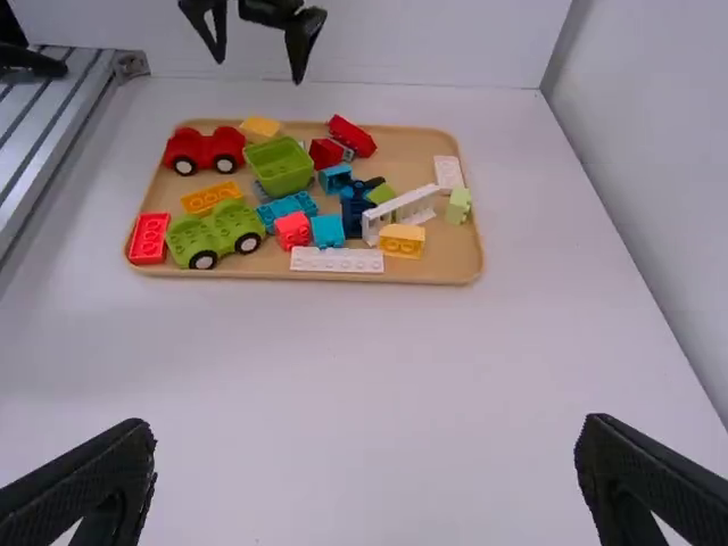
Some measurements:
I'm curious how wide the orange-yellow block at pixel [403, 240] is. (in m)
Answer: 0.048 m.
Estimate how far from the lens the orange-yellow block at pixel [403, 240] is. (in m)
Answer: 0.471 m.
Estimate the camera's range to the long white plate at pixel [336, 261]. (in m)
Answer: 0.463 m.
